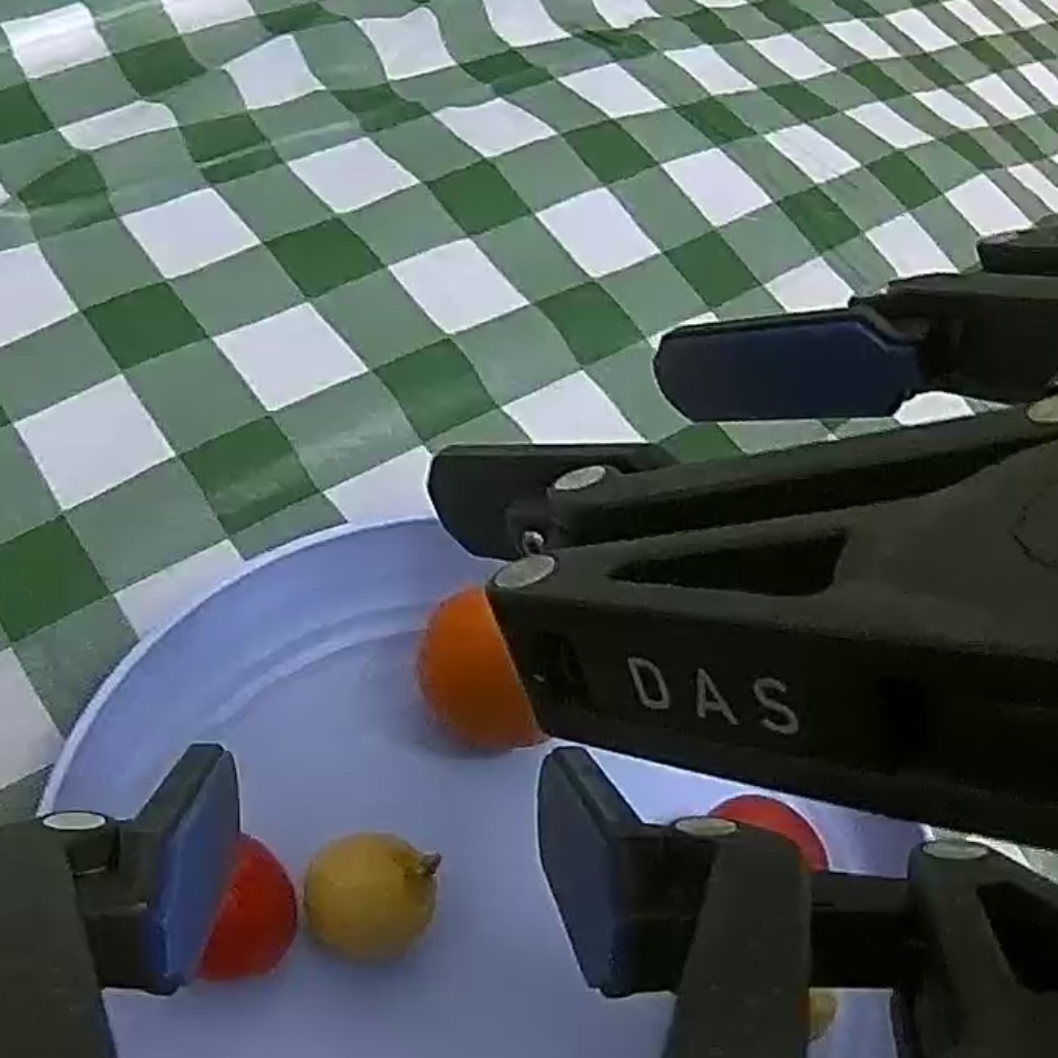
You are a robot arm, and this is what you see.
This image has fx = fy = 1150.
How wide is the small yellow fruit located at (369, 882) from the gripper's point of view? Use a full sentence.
The real width of the small yellow fruit located at (369, 882) is roughly 2.6 cm.

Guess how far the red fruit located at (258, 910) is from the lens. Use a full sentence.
The camera is separated from the red fruit located at (258, 910) by 20.7 cm.

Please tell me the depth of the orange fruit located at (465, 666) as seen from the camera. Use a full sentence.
The depth of the orange fruit located at (465, 666) is 24.0 cm.

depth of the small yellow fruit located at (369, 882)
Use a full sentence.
The small yellow fruit located at (369, 882) sits 21.2 cm from the camera.

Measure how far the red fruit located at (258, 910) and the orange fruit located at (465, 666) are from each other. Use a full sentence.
As the crow flies, the red fruit located at (258, 910) to the orange fruit located at (465, 666) is 6.7 cm.

